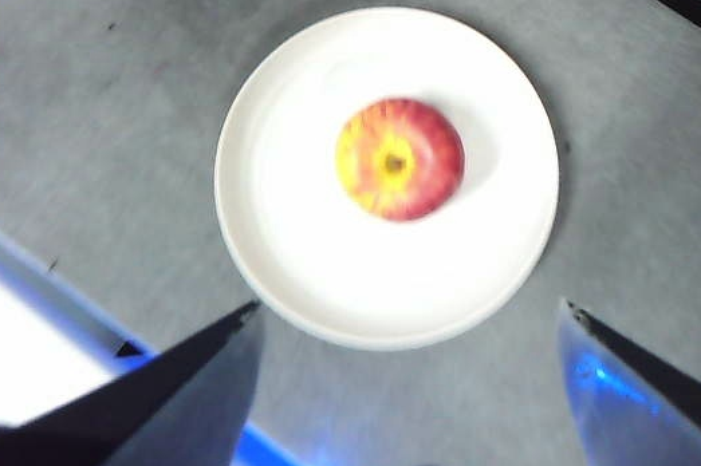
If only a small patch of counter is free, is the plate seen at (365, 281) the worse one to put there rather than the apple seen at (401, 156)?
yes
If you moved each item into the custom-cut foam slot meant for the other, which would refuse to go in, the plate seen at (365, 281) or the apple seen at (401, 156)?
the plate
